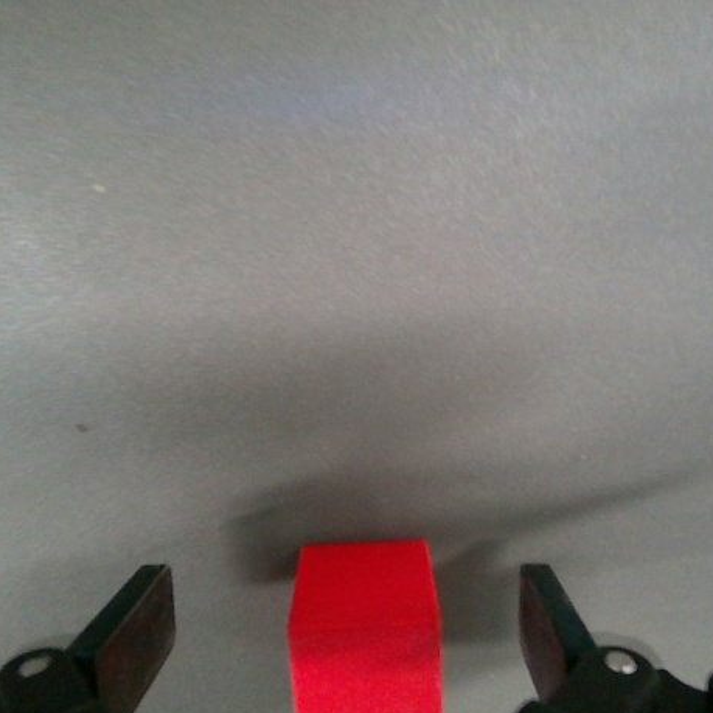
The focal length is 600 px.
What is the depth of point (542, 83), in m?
0.135
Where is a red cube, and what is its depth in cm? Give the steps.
Location: (364, 637)
Edge pixels: (288, 647), (440, 640)
Size in pixels = √((440 - 288)² + (647 - 640)²) = 152 px
True size ≈ 3.2 cm
Depth = focal length · true size / size in pixels = 600 · 3.2 / 152 = 12.6 cm
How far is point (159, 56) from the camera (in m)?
0.132
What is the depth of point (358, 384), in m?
0.151
